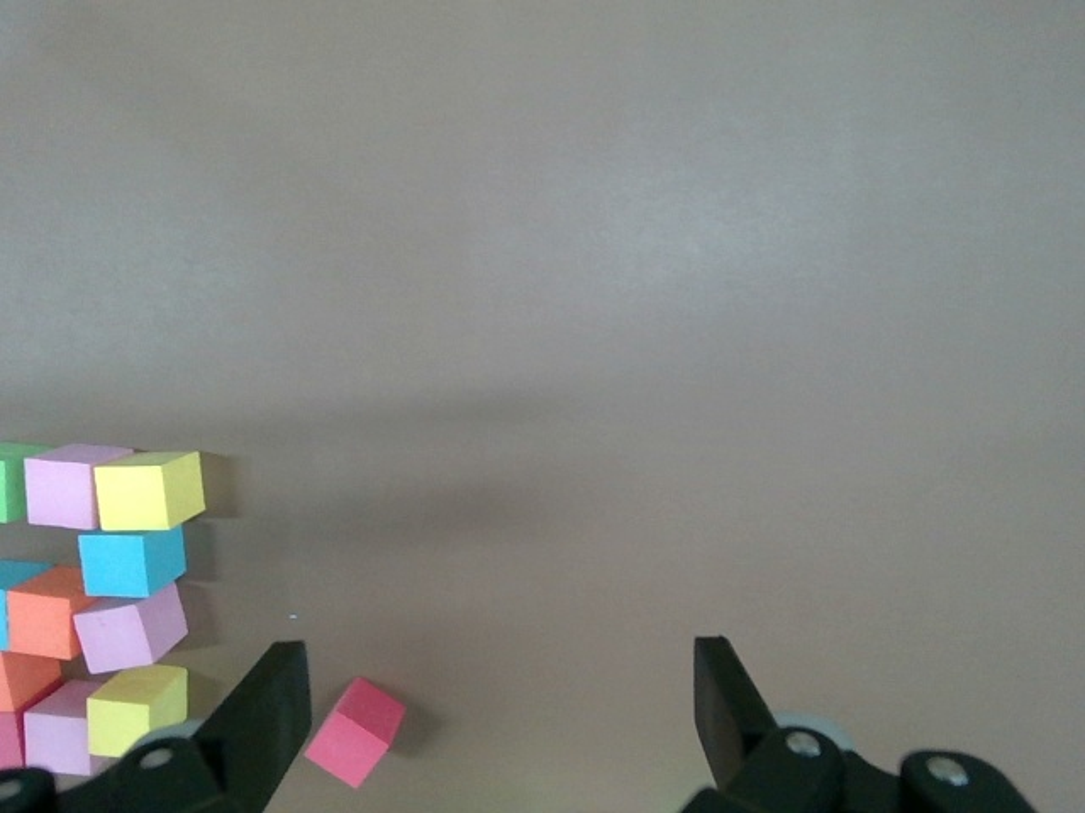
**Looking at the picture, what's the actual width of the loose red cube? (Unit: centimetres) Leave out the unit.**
6.5

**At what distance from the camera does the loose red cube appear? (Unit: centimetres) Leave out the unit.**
60.6

